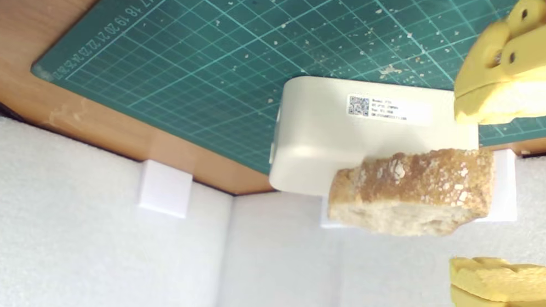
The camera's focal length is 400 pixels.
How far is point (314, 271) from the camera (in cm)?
53.2
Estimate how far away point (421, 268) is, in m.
0.434
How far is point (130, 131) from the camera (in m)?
0.478
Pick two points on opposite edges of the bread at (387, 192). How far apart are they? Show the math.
True span: about 11.0 cm
Edge pixels: (330, 192), (492, 192)
Span in the image = 492 - 330 = 162 px
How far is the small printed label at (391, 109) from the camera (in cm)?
27.6
